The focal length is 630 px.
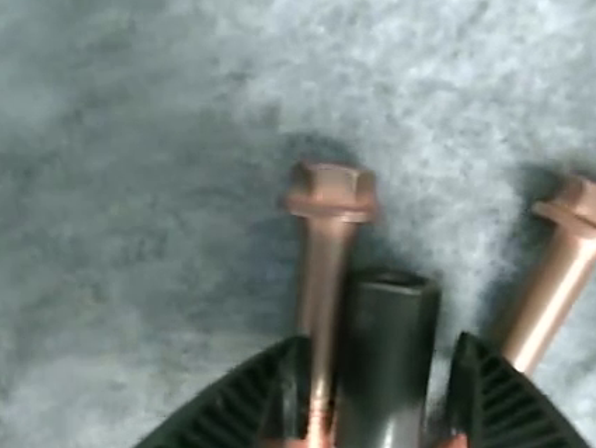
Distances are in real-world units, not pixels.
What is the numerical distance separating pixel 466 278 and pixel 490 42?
0.147 ft

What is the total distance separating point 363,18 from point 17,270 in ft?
0.274

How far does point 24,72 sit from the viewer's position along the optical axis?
0.127 meters

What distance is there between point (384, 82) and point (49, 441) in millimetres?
98

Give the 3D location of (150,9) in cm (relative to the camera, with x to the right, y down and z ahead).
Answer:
(-2.7, -4.0, 12.3)

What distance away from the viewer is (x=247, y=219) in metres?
0.125

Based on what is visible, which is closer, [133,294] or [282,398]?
[282,398]

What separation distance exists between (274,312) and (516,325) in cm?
4.7

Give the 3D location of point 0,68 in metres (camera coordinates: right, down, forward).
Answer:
(-0.056, -0.030, 0.128)

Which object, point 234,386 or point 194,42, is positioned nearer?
point 234,386

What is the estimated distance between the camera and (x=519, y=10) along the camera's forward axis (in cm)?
11.5

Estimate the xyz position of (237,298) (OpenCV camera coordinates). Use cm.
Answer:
(-1.2, 1.5, 12.6)

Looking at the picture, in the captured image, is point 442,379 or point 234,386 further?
point 442,379

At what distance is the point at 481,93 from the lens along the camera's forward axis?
117mm

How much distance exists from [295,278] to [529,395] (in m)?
0.049

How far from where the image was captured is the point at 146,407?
13.0 centimetres

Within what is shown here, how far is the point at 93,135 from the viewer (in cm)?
12.7

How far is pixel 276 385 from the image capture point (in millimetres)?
105

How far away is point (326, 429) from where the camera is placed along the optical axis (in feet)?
0.380

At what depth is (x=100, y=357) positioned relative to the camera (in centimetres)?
13.1

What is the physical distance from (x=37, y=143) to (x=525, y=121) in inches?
3.69
